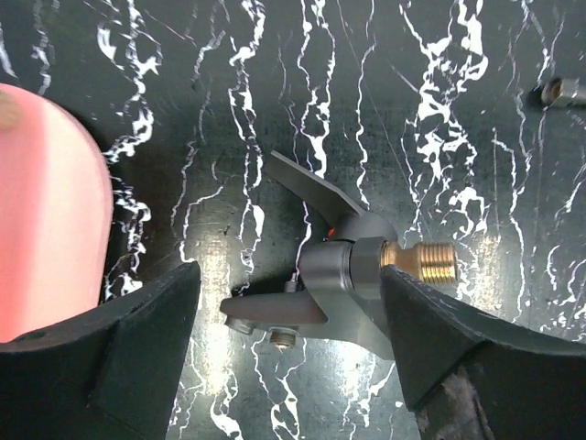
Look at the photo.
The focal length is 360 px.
- Between the dark grey forked fitting located at (341,275) and the spot at pixel (282,118), which is further from where the shot was taken?
A. the spot at pixel (282,118)
B. the dark grey forked fitting located at (341,275)
- A.
- 60 centimeters: is the spot at pixel (258,43) farther than that from the camera?
A. No
B. Yes
- A.
- Please give distance of the spot at pixel (128,200) from the dark grey forked fitting located at (341,275).
A. 21.6 centimeters
B. 15.2 centimeters
- A.
- I want to know how far the spot at pixel (444,230) is from the spot at pixel (558,192).
A. 7.3 centimeters
B. 10.6 centimeters
- B.
